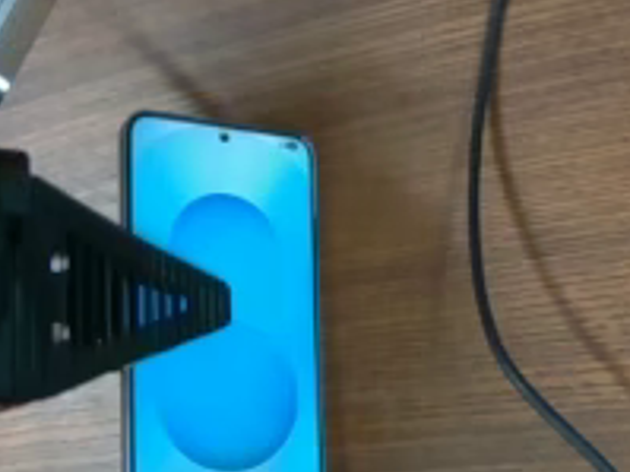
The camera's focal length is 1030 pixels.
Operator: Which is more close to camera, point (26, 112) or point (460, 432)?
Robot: point (460, 432)
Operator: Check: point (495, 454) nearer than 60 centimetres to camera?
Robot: yep
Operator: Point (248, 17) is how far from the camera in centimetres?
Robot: about 41.2 centimetres
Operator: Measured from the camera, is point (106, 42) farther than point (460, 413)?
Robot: yep
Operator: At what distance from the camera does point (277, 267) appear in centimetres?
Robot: about 37.3 centimetres
